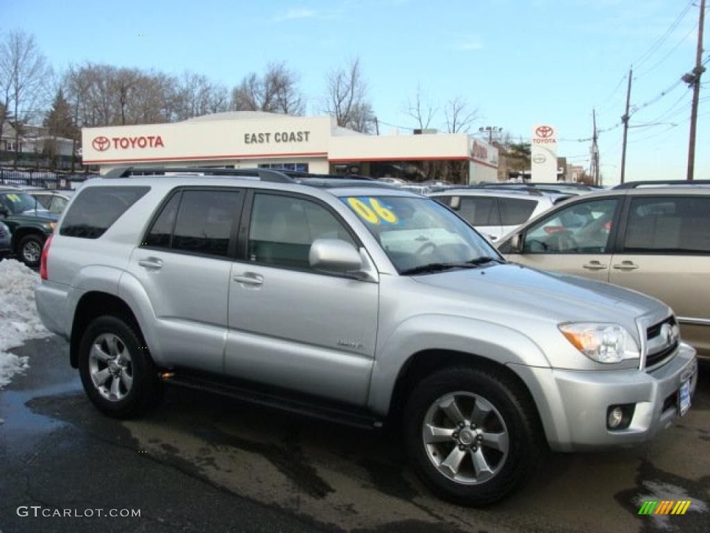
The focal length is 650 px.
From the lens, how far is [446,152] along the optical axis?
33.9 m

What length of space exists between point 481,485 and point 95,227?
3.49 meters

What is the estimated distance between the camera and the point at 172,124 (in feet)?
128

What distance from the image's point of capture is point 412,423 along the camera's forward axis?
3.63 meters

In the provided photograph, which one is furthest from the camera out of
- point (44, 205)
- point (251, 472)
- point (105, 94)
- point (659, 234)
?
point (105, 94)

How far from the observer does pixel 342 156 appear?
35656 millimetres

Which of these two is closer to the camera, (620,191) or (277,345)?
(277,345)

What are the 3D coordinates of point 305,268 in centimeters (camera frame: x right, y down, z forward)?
(-31, 2, 402)

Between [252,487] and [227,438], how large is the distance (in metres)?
0.84

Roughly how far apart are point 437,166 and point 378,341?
34.1 meters

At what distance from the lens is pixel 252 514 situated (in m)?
3.46

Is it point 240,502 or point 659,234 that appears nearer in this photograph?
point 240,502

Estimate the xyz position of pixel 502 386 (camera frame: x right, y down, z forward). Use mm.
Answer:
(763, 623, 3344)

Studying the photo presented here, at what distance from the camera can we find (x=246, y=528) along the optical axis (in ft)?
10.9

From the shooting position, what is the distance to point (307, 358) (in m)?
3.92

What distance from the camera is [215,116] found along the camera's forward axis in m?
48.1

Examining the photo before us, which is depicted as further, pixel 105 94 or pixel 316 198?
pixel 105 94

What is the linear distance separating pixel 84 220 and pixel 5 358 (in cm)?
189

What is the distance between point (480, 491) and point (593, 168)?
7956 centimetres

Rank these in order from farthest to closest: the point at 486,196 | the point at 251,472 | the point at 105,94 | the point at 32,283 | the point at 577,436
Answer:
the point at 105,94 → the point at 486,196 → the point at 32,283 → the point at 251,472 → the point at 577,436

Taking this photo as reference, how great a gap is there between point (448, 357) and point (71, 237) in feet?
10.8

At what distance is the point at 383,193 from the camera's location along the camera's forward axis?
15.1ft

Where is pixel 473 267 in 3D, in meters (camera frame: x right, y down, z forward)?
(0.77, 0.01, 4.19)
